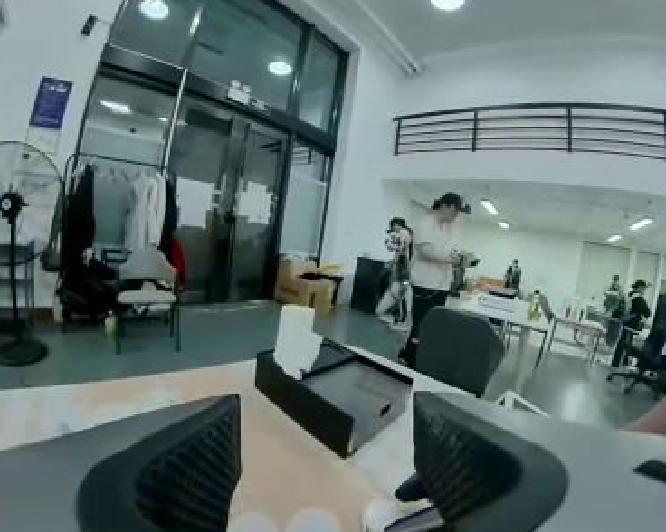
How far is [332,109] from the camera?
450.3cm

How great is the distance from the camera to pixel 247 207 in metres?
3.608

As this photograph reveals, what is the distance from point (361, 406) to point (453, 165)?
504.6cm

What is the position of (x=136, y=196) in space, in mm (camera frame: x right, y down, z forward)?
(-1812, -645, 2172)

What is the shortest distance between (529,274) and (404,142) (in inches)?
190.13

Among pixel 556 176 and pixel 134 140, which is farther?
pixel 556 176

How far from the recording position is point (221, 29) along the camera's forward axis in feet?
9.162

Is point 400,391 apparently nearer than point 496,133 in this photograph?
Yes

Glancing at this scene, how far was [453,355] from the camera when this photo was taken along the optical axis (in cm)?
133.1

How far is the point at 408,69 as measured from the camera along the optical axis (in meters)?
4.933

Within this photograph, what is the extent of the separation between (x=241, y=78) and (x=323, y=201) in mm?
2330

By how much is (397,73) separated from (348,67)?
4.458 ft

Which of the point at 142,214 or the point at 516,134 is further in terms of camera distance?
the point at 516,134

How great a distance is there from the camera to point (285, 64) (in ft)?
11.950

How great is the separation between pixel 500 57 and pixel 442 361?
223.64 inches

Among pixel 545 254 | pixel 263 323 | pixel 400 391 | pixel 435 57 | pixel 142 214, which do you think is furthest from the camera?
pixel 545 254

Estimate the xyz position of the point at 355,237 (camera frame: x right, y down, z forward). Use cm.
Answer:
(41.3, -51.3, 496.1)

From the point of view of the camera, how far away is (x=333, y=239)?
14.978ft

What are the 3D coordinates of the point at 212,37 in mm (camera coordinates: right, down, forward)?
(-1539, -2954, 2741)

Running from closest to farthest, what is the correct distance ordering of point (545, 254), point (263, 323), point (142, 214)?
1. point (142, 214)
2. point (263, 323)
3. point (545, 254)

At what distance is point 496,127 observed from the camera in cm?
401.6

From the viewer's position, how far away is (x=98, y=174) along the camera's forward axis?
201.5cm

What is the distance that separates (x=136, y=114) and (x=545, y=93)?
5.887 m
